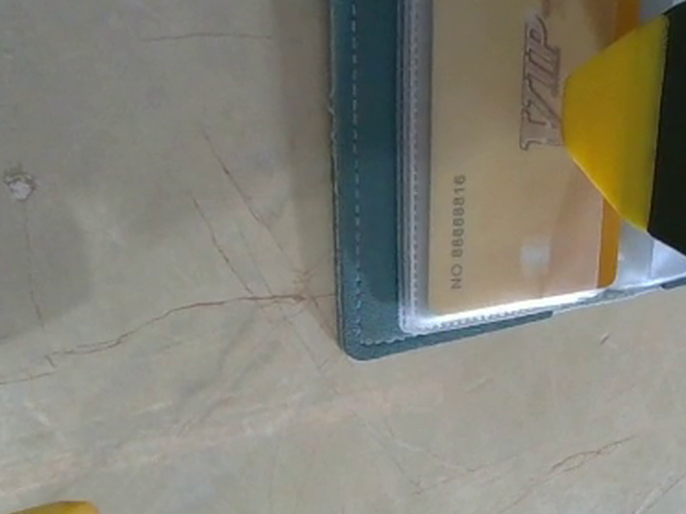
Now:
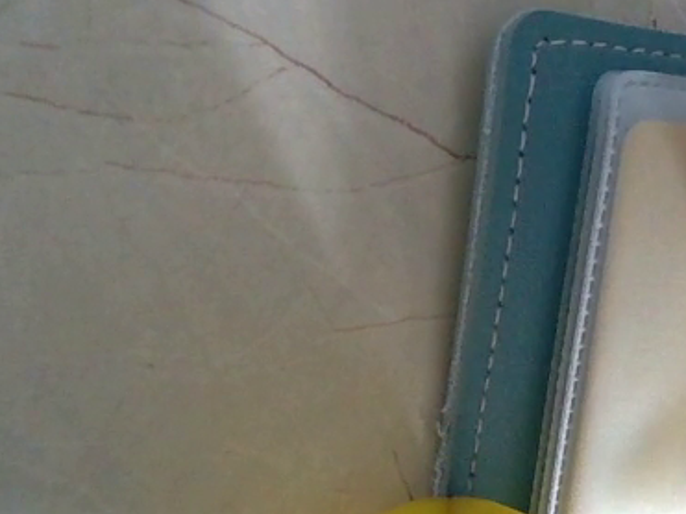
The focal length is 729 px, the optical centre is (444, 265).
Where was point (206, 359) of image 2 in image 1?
[51, 53]
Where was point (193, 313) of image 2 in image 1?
[36, 20]
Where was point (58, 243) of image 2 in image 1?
out of view
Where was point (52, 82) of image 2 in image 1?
out of view
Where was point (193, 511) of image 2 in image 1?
[62, 161]
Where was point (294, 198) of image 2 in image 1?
out of view
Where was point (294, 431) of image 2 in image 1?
[125, 110]
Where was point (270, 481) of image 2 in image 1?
[114, 145]
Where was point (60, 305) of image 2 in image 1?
out of view
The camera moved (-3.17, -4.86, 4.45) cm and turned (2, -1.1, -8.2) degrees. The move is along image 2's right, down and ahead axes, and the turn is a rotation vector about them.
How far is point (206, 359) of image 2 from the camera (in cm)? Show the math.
Same point in image 1: (51, 53)
Lens distortion: small
Corrected for the turn = (51, 53) rotated by (-2, 1.1, 8.2) degrees = (105, 31)
Shift in y = 31 − 359 = -328 px
Pixels from centre = 31 − 265 = -234 px
Depth = (focal length × move down − pixels from centre × move ahead) ÷ shift = (729 × (-4.86) − (-234) × 4.45) ÷ (-328) = (-3542.94 − (-1041.3)) ÷ (-328) = -2501.64 ÷ (-328) = 7.6 cm
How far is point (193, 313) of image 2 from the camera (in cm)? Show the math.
Same point in image 1: (36, 20)
Lens distortion: small
Corrected for the turn = (36, 20) rotated by (-2, 1.1, 8.2) degrees = (95, -3)
Shift in y = -3 − 313 = -316 px
Pixels from centre = -3 − 265 = -268 px
Depth = (focal length × move down − pixels from centre × move ahead) ÷ shift = (729 × (-4.86) − (-268) × 4.45) ÷ (-316) = (-3542.94 − (-1192.6)) ÷ (-316) = -2350.34 ÷ (-316) = 7.4 cm
